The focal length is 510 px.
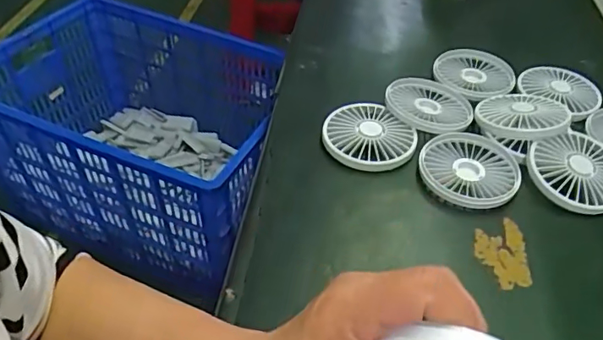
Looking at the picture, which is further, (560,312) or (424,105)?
(424,105)

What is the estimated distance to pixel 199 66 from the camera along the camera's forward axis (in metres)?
1.321

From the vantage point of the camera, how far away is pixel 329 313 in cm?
21.3

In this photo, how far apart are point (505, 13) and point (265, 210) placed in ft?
1.801

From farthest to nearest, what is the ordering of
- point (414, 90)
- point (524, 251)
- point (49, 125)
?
point (49, 125)
point (414, 90)
point (524, 251)

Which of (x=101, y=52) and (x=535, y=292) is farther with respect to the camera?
(x=101, y=52)

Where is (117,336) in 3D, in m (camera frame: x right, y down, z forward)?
(-0.098, 0.089, 0.277)

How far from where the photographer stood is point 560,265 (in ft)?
1.249

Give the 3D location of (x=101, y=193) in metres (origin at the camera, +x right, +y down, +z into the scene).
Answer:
(-0.400, 0.048, 1.057)

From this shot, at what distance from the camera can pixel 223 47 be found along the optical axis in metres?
1.245

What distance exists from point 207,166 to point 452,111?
950mm

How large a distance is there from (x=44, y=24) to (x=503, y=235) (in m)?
1.049

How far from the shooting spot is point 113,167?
3.164ft

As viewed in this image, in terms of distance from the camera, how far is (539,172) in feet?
1.439

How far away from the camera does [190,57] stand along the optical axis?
131.1 cm

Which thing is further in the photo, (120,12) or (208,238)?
(120,12)

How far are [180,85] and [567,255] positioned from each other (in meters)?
1.162

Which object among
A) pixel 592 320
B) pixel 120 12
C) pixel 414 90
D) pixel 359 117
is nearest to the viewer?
pixel 592 320

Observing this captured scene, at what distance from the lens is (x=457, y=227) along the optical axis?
0.420 meters

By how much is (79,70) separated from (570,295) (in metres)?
1.265

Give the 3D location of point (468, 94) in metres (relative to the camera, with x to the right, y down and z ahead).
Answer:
(0.180, -0.082, 0.540)

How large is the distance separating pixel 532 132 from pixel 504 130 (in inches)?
1.00

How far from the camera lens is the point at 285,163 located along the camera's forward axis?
44.6 centimetres
